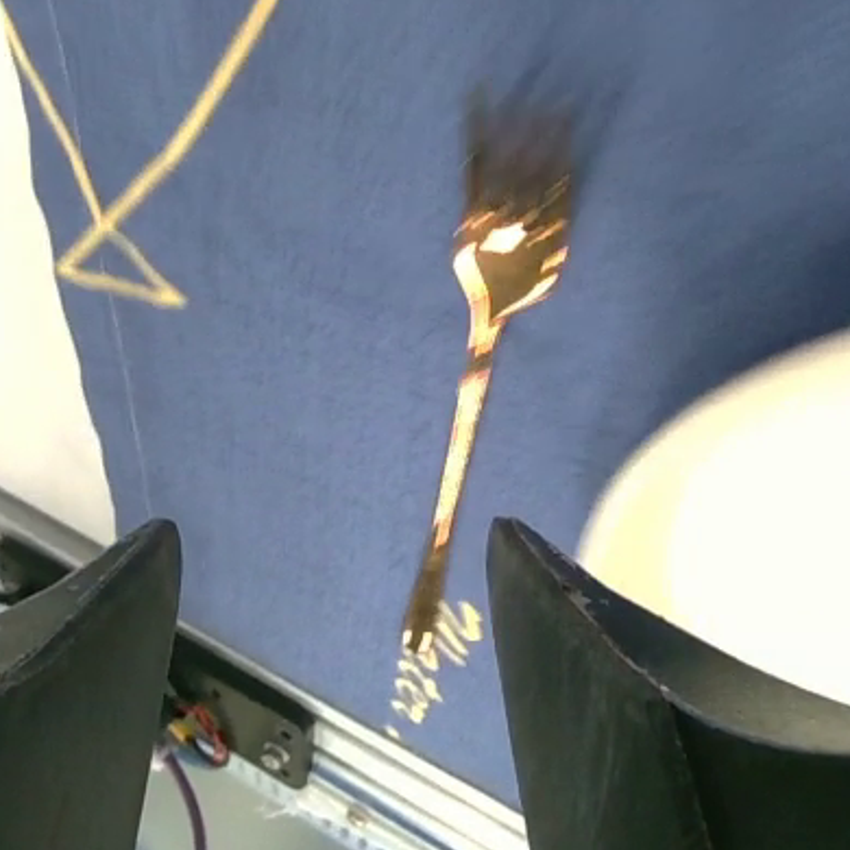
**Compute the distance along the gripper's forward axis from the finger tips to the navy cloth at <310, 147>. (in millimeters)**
approx. 95 millimeters

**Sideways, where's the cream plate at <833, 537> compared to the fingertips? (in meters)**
right by 0.108 meters

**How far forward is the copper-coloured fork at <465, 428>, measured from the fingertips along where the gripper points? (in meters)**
approx. 0.063 meters

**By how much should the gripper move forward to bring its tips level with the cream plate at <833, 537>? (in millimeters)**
approx. 16 millimeters

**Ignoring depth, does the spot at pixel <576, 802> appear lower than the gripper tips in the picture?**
yep

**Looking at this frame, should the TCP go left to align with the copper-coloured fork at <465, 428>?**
nope

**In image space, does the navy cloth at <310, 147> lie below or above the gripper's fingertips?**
above

